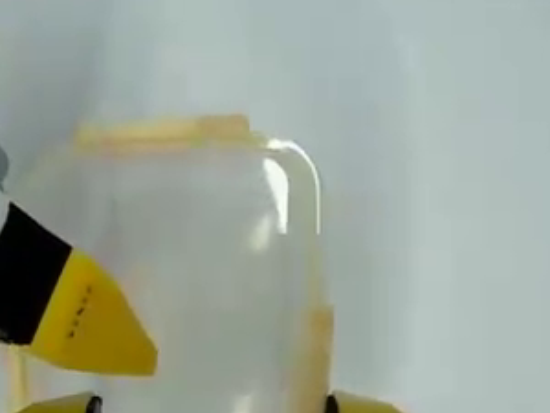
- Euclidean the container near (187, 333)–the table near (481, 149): 0.187 meters
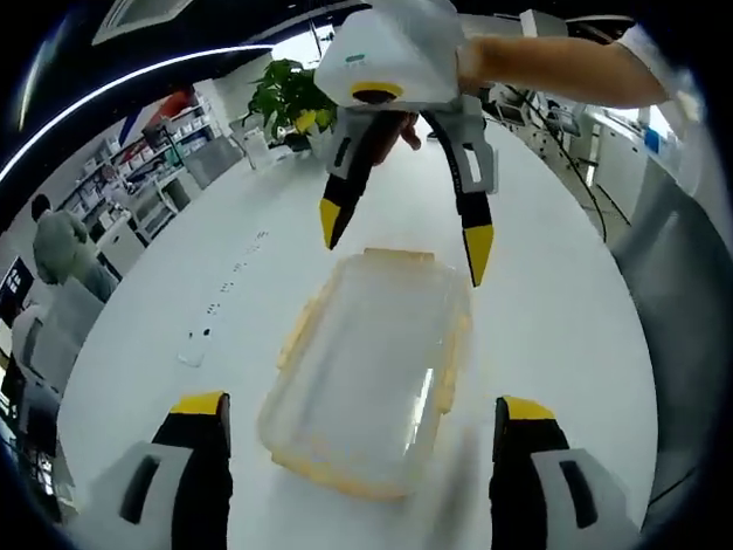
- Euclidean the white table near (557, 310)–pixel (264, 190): 0.665 meters
